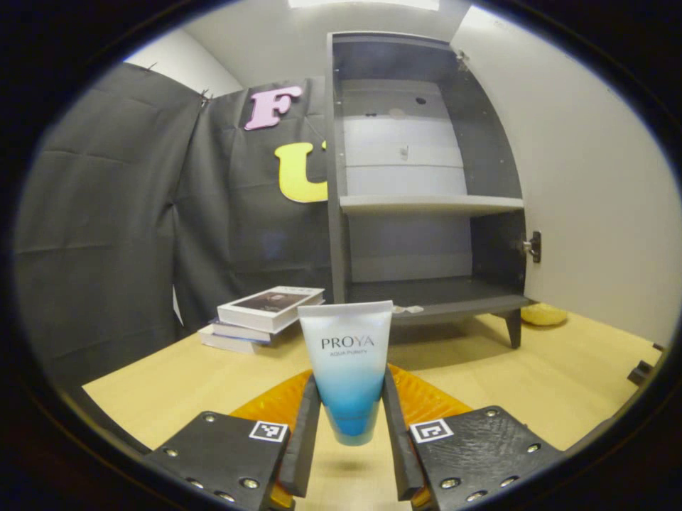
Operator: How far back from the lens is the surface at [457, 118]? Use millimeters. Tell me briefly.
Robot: From where the picture was taken, the surface at [457, 118] is about 544 millimeters away.
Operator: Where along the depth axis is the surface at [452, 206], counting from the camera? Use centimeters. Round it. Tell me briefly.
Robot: The camera is separated from the surface at [452, 206] by 36 centimeters.
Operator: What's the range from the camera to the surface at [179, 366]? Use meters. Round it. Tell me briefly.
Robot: From the lens, the surface at [179, 366] is about 0.35 meters away.
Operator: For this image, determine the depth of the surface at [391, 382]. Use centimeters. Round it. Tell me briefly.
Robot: The range from the camera to the surface at [391, 382] is 11 centimeters.
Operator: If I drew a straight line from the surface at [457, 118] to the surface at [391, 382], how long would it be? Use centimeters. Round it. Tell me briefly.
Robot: The 3D distance between the surface at [457, 118] and the surface at [391, 382] comes to 82 centimeters.
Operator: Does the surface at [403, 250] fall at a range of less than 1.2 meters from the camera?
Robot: yes
